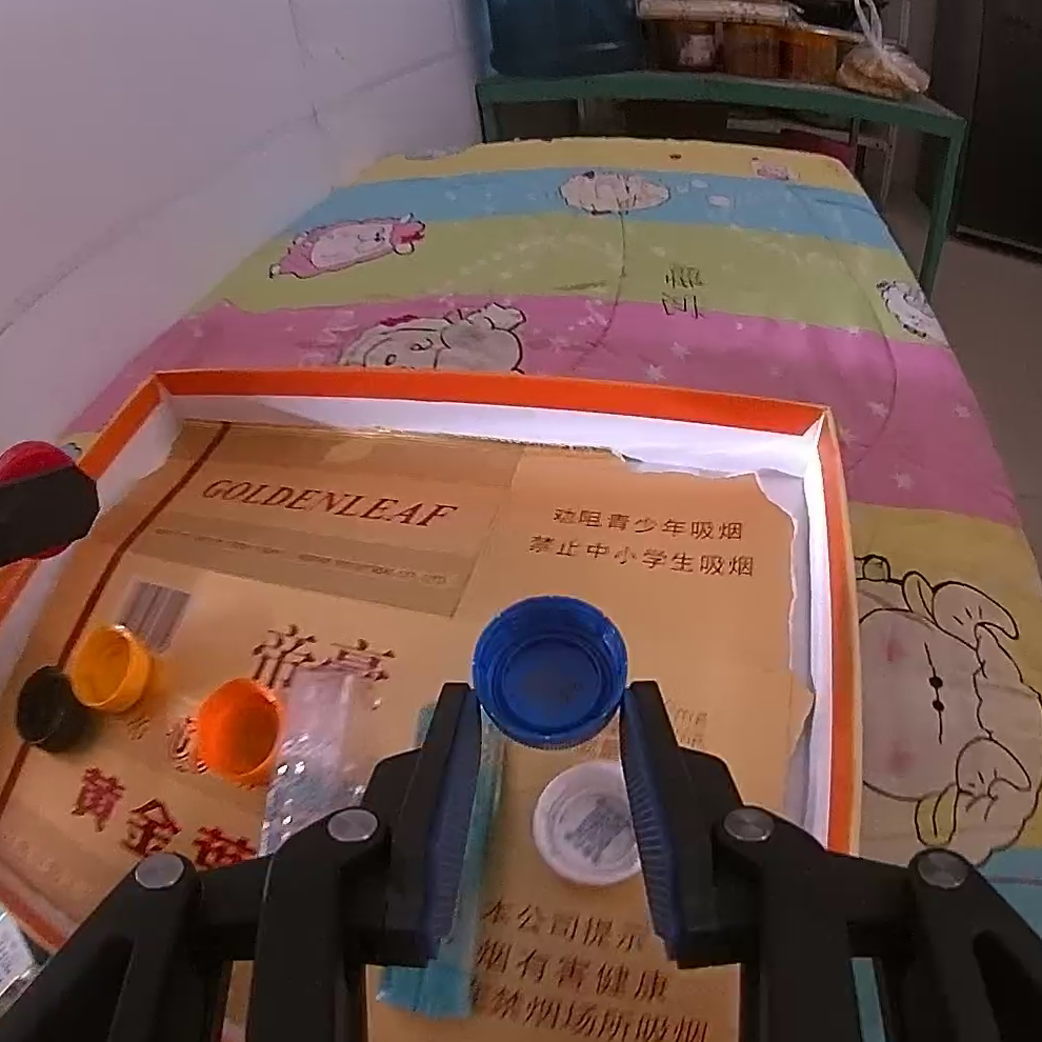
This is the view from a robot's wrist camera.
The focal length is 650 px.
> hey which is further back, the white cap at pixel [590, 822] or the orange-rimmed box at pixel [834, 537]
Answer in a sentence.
In this photo, of the white cap at pixel [590, 822] and the orange-rimmed box at pixel [834, 537], the more distant one is the orange-rimmed box.
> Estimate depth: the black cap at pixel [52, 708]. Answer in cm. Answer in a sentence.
Along the camera's viewing axis, the black cap at pixel [52, 708] is 16.8 centimetres out.
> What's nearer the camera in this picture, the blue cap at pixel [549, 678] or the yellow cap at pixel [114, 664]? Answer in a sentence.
Comparing the blue cap at pixel [549, 678] and the yellow cap at pixel [114, 664], the smaller distance from the camera belongs to the blue cap.
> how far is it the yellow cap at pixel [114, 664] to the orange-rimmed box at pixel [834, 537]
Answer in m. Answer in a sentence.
The direct distance between the yellow cap at pixel [114, 664] and the orange-rimmed box at pixel [834, 537] works out to 0.238 metres.
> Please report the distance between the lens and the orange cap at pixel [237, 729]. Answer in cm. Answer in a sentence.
The camera sees the orange cap at pixel [237, 729] at a depth of 16.8 centimetres.
